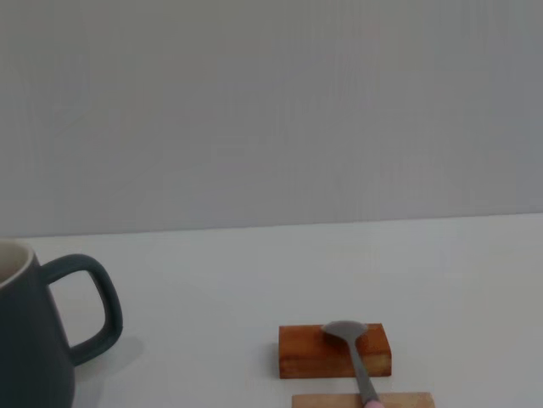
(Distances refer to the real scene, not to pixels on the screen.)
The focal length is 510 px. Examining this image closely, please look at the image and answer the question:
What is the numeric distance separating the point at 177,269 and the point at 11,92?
21.2 centimetres

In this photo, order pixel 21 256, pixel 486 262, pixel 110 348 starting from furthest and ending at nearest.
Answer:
pixel 486 262, pixel 110 348, pixel 21 256

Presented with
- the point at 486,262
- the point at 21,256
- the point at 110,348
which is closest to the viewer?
the point at 21,256

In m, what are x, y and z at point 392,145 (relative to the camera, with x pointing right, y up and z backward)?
(0.105, 0.054, -0.470)

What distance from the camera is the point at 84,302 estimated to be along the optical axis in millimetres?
374

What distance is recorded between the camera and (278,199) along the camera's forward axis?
1.600 feet

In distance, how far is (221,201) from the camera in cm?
48.8

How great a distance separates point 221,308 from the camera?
14.06 inches

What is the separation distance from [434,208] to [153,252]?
26.5 cm

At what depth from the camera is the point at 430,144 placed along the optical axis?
47.0cm

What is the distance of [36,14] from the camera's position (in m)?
0.421

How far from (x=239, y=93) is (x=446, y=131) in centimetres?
18.9

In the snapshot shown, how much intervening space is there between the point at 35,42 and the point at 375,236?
33.4 centimetres

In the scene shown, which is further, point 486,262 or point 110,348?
point 486,262

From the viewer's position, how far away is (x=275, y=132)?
0.462 meters

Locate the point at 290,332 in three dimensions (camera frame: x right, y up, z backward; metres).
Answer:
(0.008, -0.074, -0.298)

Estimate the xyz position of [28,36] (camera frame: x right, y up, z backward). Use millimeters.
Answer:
(-205, 139, -428)

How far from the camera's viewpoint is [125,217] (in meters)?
0.493

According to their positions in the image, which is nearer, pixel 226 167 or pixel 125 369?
pixel 125 369

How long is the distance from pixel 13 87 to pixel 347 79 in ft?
0.941

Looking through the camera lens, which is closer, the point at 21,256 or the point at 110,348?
the point at 21,256

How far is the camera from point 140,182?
47.9cm

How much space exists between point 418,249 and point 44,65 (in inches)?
13.83
